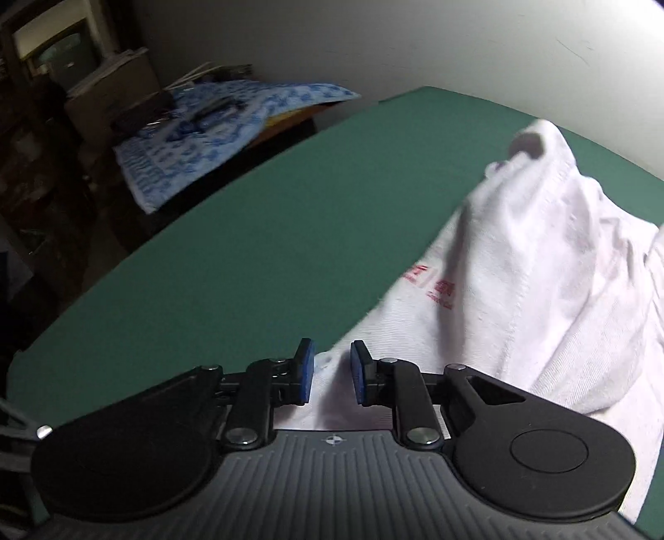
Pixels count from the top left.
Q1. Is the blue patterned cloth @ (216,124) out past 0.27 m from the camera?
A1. yep

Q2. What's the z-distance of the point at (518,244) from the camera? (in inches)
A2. ~6.4 in

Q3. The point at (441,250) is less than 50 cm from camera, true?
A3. yep

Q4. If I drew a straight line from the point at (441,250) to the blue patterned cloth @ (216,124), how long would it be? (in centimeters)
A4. ~53.2 cm

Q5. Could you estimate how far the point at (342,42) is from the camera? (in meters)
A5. ~0.558 m

